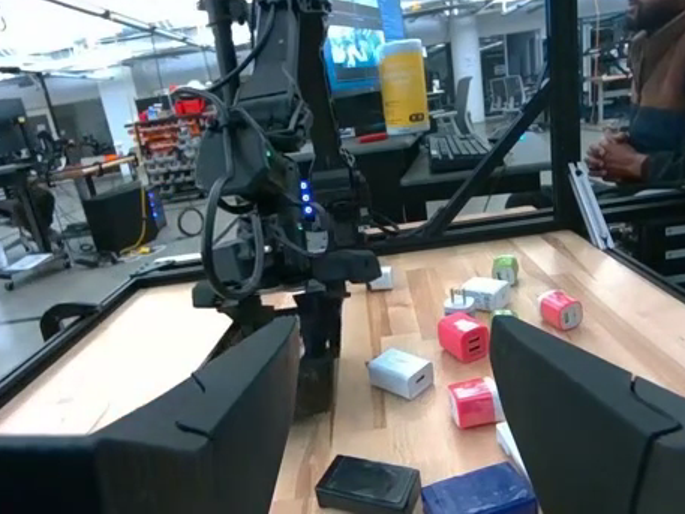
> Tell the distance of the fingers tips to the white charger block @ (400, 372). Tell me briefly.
approx 322 mm
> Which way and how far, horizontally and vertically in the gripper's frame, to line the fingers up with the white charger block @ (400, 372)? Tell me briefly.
You'd move 30 mm right and 187 mm down.
